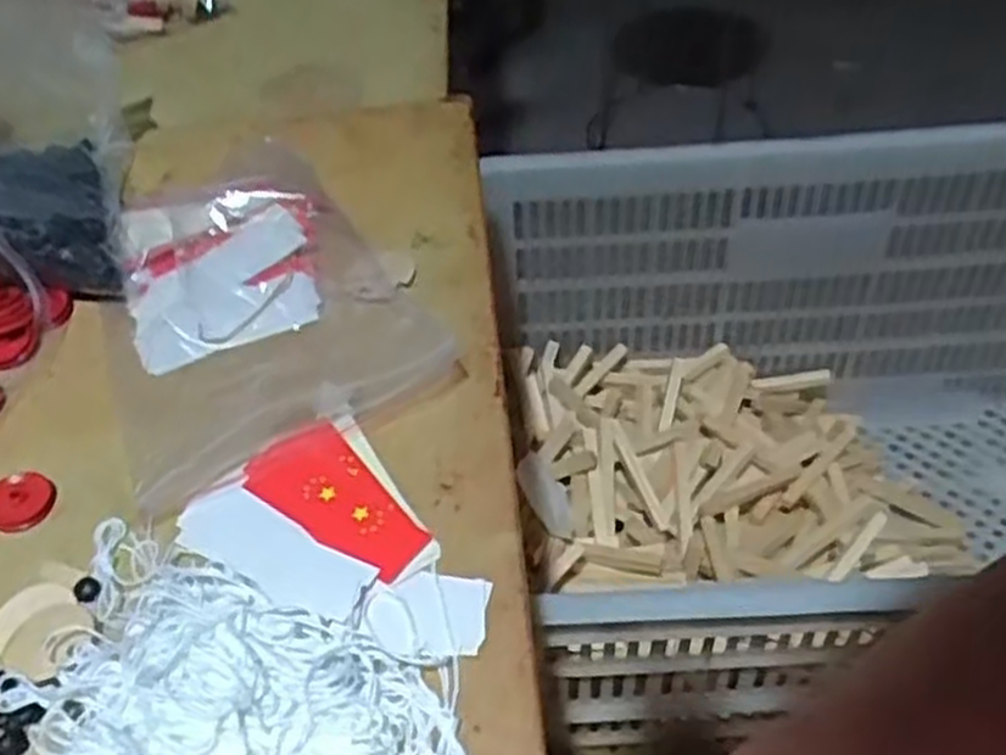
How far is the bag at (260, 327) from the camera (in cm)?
49.0
